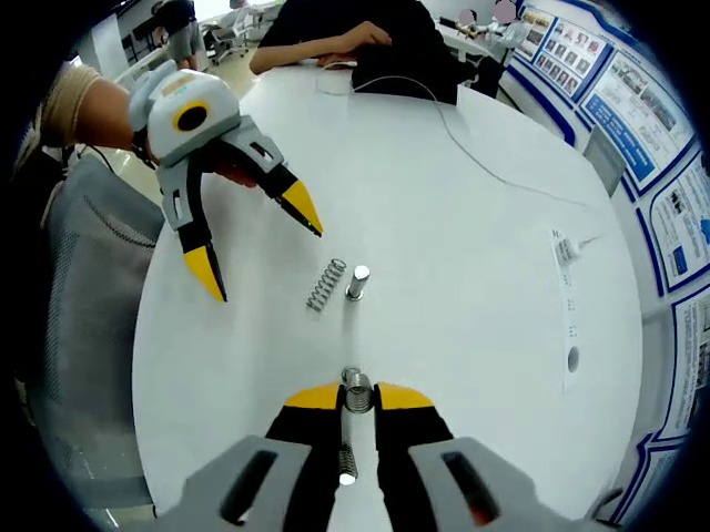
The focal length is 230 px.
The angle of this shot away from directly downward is 22°.
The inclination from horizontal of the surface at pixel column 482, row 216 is 0°.
